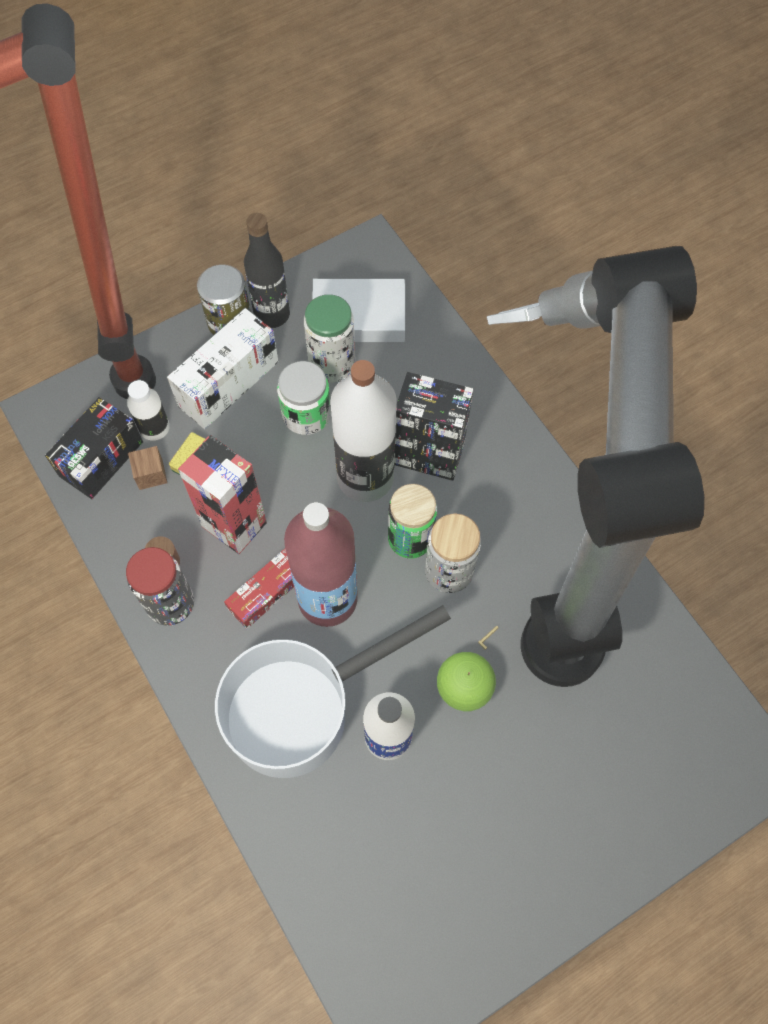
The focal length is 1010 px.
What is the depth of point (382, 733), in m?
1.266
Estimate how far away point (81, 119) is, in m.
1.107
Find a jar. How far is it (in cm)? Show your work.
Location: (160, 586)
Endpoints: (138, 600), (181, 571)
Size in the image = sqrt((181 - 138)^2 + (600 - 571)^2) = 52 px
Physical size: about 6.8 cm
Distance from the camera = focal length * physical size / size in the image = 1010 * 6.8 / 52 = 132.1 cm
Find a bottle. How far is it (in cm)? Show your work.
Location: (388, 725)
Endpoints: (364, 726), (413, 726)
Size in the image = 413 - 364 = 49 px
Physical size: about 6.2 cm
Distance from the camera = focal length * physical size / size in the image = 1010 * 6.2 / 49 = 127.8 cm
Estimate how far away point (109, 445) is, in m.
1.494
